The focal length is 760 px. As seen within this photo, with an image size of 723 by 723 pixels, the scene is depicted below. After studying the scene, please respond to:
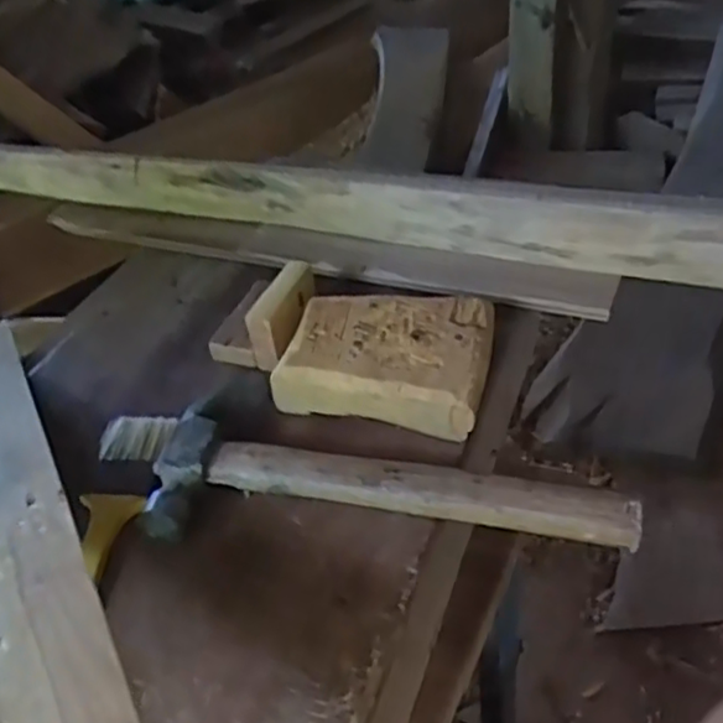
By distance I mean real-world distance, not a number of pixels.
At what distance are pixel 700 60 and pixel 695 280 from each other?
1767 mm

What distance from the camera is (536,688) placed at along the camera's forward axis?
110.0 cm

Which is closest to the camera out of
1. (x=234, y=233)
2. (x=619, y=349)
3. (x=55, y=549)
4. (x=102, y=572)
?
(x=55, y=549)

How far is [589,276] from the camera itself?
0.57 meters

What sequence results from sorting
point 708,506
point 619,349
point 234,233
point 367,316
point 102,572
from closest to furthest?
point 102,572
point 367,316
point 234,233
point 708,506
point 619,349

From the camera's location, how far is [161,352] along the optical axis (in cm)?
58.7

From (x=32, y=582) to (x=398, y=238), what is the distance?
0.39m

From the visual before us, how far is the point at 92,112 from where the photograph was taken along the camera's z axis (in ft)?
8.62

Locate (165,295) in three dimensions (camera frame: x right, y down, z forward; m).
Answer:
(-0.166, -0.056, 0.646)

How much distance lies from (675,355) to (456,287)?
3.315 ft

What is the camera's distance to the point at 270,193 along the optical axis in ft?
2.21

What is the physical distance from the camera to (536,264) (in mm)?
586

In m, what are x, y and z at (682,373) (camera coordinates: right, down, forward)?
(0.627, 0.023, 1.489)

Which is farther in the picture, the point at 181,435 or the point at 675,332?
the point at 675,332

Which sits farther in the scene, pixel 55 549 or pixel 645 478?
pixel 645 478

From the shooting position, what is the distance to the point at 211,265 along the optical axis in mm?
659

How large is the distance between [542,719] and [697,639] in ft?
0.86

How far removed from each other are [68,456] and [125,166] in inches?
13.23

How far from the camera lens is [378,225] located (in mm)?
636

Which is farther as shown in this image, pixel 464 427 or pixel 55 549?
pixel 464 427

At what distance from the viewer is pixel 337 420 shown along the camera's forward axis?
503mm

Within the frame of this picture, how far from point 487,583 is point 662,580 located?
794 millimetres

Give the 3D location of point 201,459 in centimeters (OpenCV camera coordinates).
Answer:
(-9.7, 5.9, 46.0)
